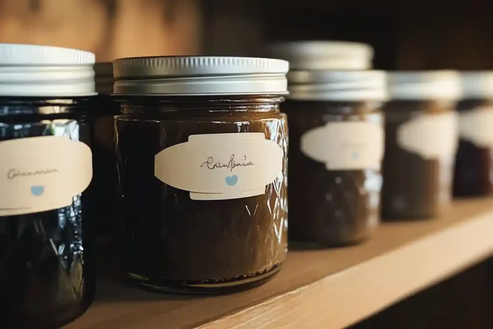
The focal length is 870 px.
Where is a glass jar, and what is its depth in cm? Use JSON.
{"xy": [202, 171], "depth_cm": 35.1}
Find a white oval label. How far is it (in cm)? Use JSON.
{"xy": [220, 165], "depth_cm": 35.2}
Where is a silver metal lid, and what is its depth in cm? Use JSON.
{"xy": [200, 75], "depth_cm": 35.2}
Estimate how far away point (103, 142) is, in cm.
40.6
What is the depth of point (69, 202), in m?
0.33
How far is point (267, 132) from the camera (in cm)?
37.0
